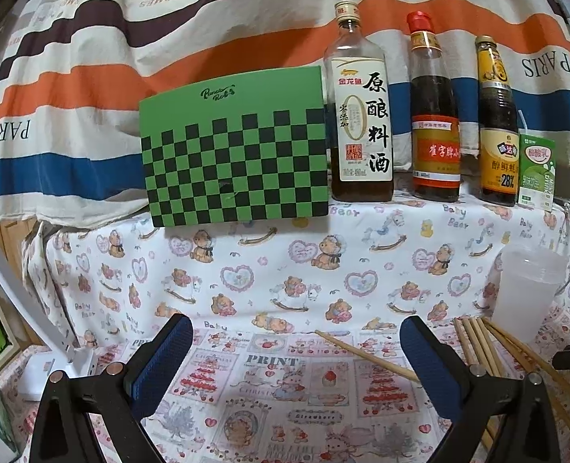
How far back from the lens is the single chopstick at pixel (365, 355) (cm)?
approx. 22.3 centimeters
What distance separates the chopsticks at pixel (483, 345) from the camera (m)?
approx. 0.186 meters
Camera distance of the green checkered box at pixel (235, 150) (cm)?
approx. 19.8 centimeters
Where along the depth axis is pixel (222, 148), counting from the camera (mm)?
approx. 198 millimeters
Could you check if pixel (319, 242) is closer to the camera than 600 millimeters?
yes
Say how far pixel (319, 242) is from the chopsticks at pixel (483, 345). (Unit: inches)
approx. 8.9 inches
